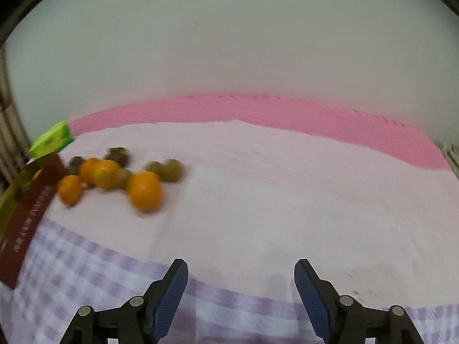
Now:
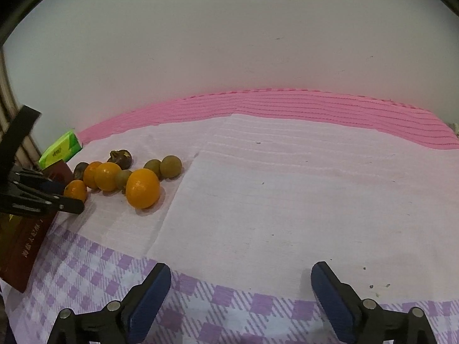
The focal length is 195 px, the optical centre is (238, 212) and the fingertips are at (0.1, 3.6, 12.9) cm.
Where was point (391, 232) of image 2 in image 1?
[376, 245]
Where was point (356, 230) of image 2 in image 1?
[345, 242]
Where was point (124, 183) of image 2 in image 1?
[123, 183]
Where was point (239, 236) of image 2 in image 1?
[239, 243]
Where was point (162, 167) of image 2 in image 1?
[163, 170]
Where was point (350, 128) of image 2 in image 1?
[343, 143]
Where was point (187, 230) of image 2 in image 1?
[190, 235]
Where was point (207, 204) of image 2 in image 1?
[209, 211]
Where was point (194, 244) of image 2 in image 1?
[197, 249]
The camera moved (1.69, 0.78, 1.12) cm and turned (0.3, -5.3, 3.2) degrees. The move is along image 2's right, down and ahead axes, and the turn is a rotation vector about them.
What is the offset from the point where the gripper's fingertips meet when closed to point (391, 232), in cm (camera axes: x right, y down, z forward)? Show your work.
In image 1: (376, 245)
Lens distortion: too large to triangulate
Depth ≈ 12.1 cm
Right of the camera ≈ 12.3 cm
Down from the camera ≈ 1.6 cm
From the fingertips = (right, down, depth) - fingertips = (12.3, 1.6, 12.1) - (0.1, 3.6, 12.9) = (12.2, -2.0, -0.8) cm
Between the fingers? no
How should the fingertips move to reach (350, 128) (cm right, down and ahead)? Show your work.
In image 1: (343, 143)
Lens distortion: too large to triangulate
Depth ≈ 22.6 cm
Right of the camera ≈ 15.9 cm
Down from the camera ≈ -12.0 cm
From the fingertips = (right, down, depth) - fingertips = (15.9, -12.0, 22.6) - (0.1, 3.6, 12.9) = (15.8, -15.6, 9.7) cm
Between the fingers? no
